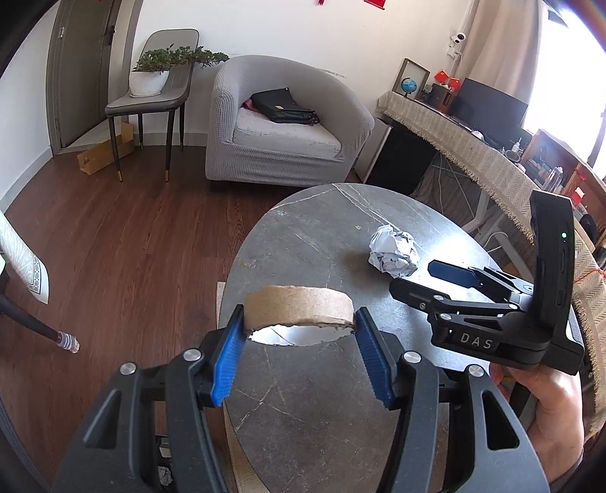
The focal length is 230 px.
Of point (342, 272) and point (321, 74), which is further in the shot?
point (321, 74)

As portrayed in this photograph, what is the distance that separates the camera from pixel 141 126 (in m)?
1.049

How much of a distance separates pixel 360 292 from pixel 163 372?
6.68 inches

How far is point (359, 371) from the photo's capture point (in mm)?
148

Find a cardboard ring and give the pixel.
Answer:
(299, 305)

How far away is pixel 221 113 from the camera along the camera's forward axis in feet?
2.337

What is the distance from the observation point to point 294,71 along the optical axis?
104.3 centimetres

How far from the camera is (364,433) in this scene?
0.116 meters

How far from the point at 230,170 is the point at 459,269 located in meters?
0.946

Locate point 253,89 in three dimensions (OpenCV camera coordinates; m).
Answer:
(-0.255, -0.875, 1.023)

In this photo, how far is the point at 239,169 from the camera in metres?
0.934

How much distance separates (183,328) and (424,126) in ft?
4.774

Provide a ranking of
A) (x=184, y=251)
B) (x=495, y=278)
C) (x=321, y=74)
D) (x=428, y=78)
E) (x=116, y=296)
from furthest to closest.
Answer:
(x=428, y=78), (x=321, y=74), (x=184, y=251), (x=116, y=296), (x=495, y=278)

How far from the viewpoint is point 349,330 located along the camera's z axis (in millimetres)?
115

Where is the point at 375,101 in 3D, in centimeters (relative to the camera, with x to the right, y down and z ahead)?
(53.0, -106.2, 133.6)

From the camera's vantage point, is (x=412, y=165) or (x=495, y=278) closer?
(x=495, y=278)

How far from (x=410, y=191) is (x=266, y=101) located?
1.251 meters

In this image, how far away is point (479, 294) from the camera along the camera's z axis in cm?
25.1
